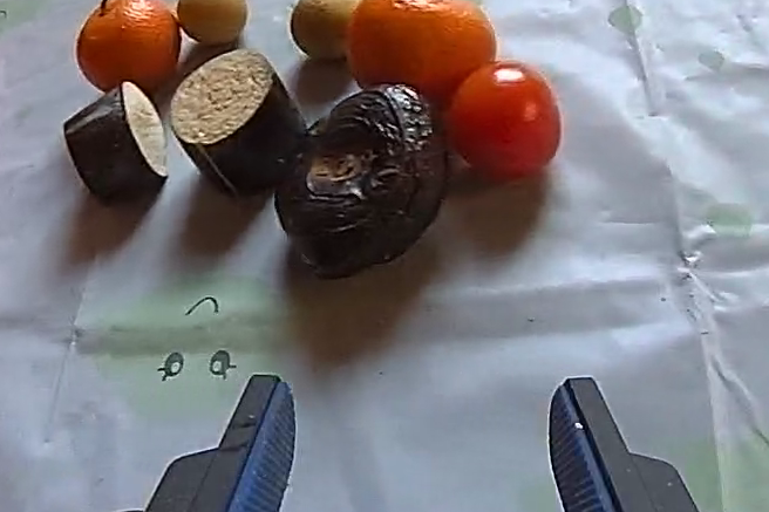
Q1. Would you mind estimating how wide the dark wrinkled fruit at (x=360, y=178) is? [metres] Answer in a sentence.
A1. It's about 0.04 meters across.

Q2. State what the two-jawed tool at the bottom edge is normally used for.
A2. Gripping and picking up objects

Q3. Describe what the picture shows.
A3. A gripper's two jaws face a group of fruit and vegetables, including orange fruits, a red tomato, cut dark-skinned pieces and a dark wrinkled item, on a creased pale sheet with green spots.

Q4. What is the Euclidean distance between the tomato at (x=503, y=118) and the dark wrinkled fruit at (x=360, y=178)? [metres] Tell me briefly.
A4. Around 0.04 meters, point to point.

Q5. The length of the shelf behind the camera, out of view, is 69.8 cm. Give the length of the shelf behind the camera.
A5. 69.8 cm

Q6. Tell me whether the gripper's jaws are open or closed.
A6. The jaws are open.

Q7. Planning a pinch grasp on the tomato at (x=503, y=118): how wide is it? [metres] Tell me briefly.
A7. Something like 0.03 meters.

